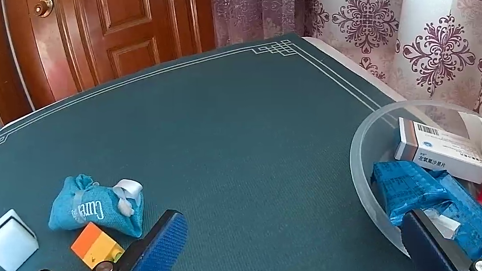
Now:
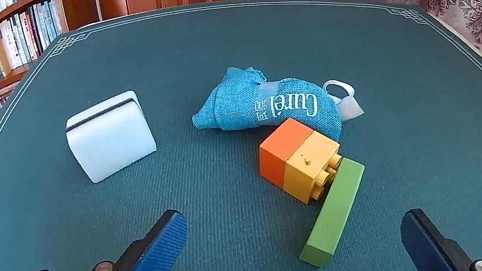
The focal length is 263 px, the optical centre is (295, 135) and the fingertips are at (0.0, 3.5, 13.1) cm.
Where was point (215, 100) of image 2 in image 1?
[53, 211]
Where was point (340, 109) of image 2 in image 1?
[119, 210]
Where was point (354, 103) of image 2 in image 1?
[127, 203]
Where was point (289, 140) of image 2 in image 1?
[86, 241]
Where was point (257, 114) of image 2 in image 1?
[75, 219]
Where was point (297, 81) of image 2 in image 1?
[92, 190]
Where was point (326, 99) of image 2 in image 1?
[107, 203]
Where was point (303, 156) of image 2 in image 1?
[91, 255]
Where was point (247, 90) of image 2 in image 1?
[68, 201]
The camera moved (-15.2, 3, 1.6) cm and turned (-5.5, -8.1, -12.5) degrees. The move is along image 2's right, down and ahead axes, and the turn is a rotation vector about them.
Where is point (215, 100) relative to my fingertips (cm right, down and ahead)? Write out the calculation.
Match in image 1: (53, 211)
Lens distortion: too large to triangulate
Depth ~ 17.5 cm
Right of the camera ~ -5.6 cm
Down from the camera ~ -2.4 cm
From the fingertips = (right, down, depth) - fingertips = (-5.6, -2.4, 17.5) - (0.0, 3.5, 13.1) = (-5.6, -5.9, 4.4) cm
Between the fingers? no
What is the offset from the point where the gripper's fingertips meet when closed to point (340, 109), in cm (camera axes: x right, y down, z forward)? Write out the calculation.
Match in image 1: (119, 210)
Lens distortion: too large to triangulate
Depth ~ 17.4 cm
Right of the camera = (x - centre x) * depth / focal length = (340 - 295) * 17.4 / 263 = 3.0 cm
Down from the camera = (y - centre y) * depth / focal length = (109 - 135) * 17.4 / 263 = -1.7 cm
From the fingertips = (right, down, depth) - fingertips = (3.0, -1.7, 17.4) - (0.0, 3.5, 13.1) = (3.0, -5.2, 4.3) cm
Between the fingers? no
